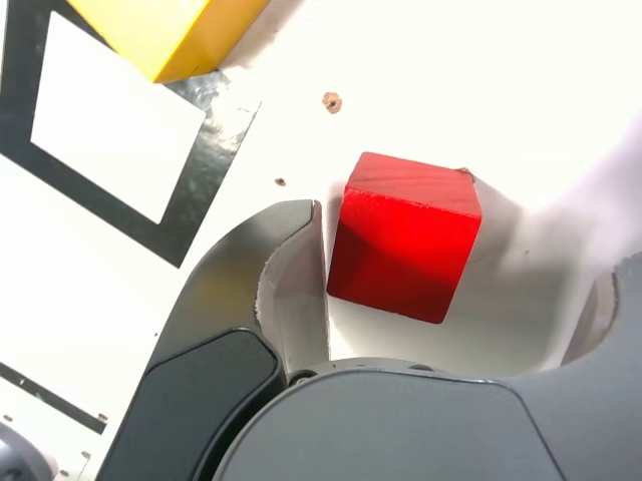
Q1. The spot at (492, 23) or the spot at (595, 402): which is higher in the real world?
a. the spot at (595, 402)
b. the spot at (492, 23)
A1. a.

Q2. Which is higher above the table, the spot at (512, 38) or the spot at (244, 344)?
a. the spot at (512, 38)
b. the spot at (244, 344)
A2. b.

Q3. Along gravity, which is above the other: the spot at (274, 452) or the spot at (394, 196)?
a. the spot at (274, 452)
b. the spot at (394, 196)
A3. a.

